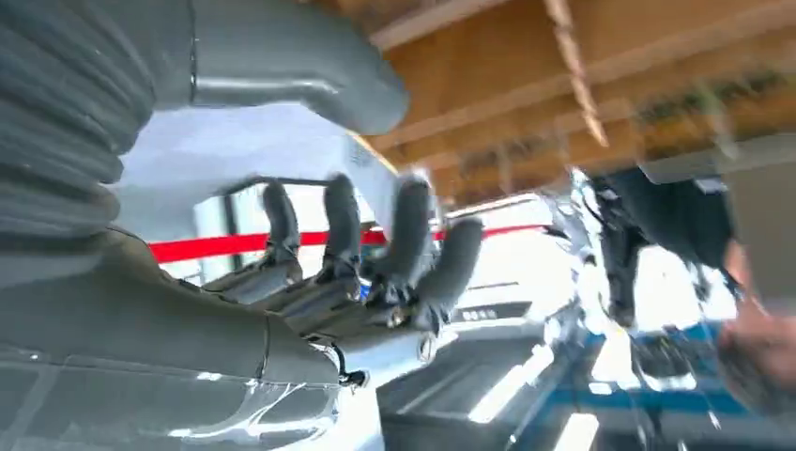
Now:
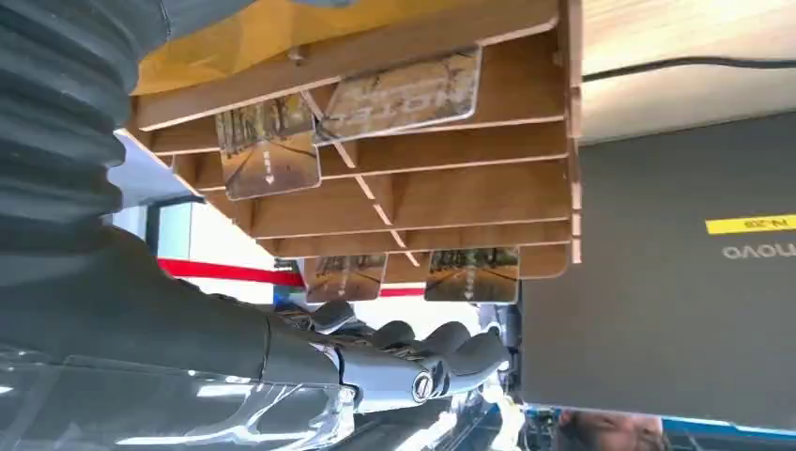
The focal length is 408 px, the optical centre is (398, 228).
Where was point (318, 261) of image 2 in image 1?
[468, 160]
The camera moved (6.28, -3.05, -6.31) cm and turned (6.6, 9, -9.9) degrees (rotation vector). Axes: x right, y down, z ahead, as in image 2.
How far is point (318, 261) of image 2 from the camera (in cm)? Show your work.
In image 1: (468, 160)
Lens distortion: small
Corrected for the turn = (468, 160) rotated by (-6.6, -9, 9.9) degrees = (409, 215)
Parallax in x = 409 - 318 = 91 px
Pixels from centre = 409 - 398 = 11 px
Depth = (focal length * move right - pixels from centre * move ahead) / parallax = (408 * 6.28 - 11 * (-6.31)) / 91 = (2562.24 - (-69.41)) / 91 = 2631.65 / 91 = 28.9 cm
